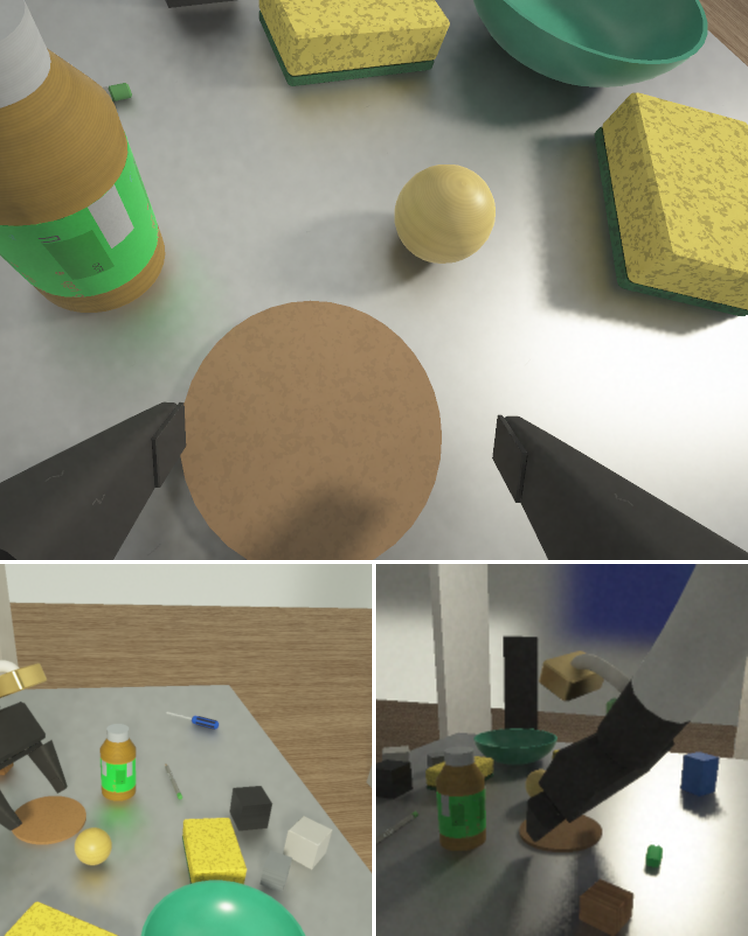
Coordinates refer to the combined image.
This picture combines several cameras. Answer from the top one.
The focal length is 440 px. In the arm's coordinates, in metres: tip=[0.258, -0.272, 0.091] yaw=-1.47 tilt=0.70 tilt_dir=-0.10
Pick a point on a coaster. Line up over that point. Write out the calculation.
Coaster: pixel (310, 435)
Where the gripper would land if it went straight down: (330, 436)
Offset right in the image ≈ -0.007 m
Offset up in the image ≈ 0.000 m
Image right, in the arm's axes = (cos(yaw), sin(yaw)) = (cos(-1.47), sin(-1.47)) = (0.101, -0.995)
Image up, in the arm's axes = (-sin(yaw), cos(yaw)) = (0.995, 0.101)
Move = offset right * image right + offset up * image up = -0.007 * (0.101, -0.995) + 0.000 * (0.995, 0.101) = (-0.001, 0.007) m
Target = tip + move = (0.258, -0.272) + (-0.001, 0.007) = (0.257, -0.265) m
Distance to move = sqrt((-0.001)^2 + 0.007^2) = 0.007 m
Lined up already (within 0.02 m)? 0.007 < 0.02, so yes
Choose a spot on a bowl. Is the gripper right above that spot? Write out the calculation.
Bowl: pixel (600, 32)
Where the gripper would land if it went straight down: (330, 436)
Offset right in the image ≈ 0.180 m
Offset up in the image ≈ 0.282 m
Image right, in the arm's axes = (cos(yaw), sin(yaw)) = (cos(-1.47), sin(-1.47)) = (0.101, -0.995)
Image up, in the arm's axes = (-sin(yaw), cos(yaw)) = (0.995, 0.101)
Move = offset right * image right + offset up * image up = 0.180 * (0.101, -0.995) + 0.282 * (0.995, 0.101) = (0.299, -0.151) m
Target = tip + move = (0.258, -0.272) + (0.299, -0.151) = (0.557, -0.423) m
Distance to move = sqrt(0.299^2 + (-0.151)^2) = 0.335 m
Lined up (within 0.02 m)? 0.335 >= 0.02, so no
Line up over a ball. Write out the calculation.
Ball: pixel (444, 213)
Where the gripper would land if it went straight down: (330, 436)
Offset right in the image ≈ 0.036 m
Offset up in the image ≈ 0.081 m
Image right, in the arm's axes = (cos(yaw), sin(yaw)) = (cos(-1.47), sin(-1.47)) = (0.101, -0.995)
Image up, in the arm's axes = (-sin(yaw), cos(yaw)) = (0.995, 0.101)
Move = offset right * image right + offset up * image up = 0.036 * (0.101, -0.995) + 0.081 * (0.995, 0.101) = (0.084, -0.028) m
Target = tip + move = (0.258, -0.272) + (0.084, -0.028) = (0.342, -0.300) m
Distance to move = sqrt(0.084^2 + (-0.028)^2) = 0.089 m
Lined up already (within 0.02 m)? 0.089 >= 0.02, so no
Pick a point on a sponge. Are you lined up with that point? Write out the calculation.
Sponge: pixel (352, 38)
Where the gripper would land if it went straight down: (330, 436)
Offset right in the image ≈ -0.001 m
Offset up in the image ≈ 0.193 m
Image right, in the arm's axes = (cos(yaw), sin(yaw)) = (cos(-1.47), sin(-1.47)) = (0.101, -0.995)
Image up, in the arm's axes = (-sin(yaw), cos(yaw)) = (0.995, 0.101)
Move = offset right * image right + offset up * image up = -0.001 * (0.101, -0.995) + 0.193 * (0.995, 0.101) = (0.192, 0.020) m
Target = tip + move = (0.258, -0.272) + (0.192, 0.020) = (0.450, -0.252) m
Distance to move = sqrt(0.192^2 + 0.020^2) = 0.193 m
Lined up (within 0.02 m)? 0.193 >= 0.02, so no
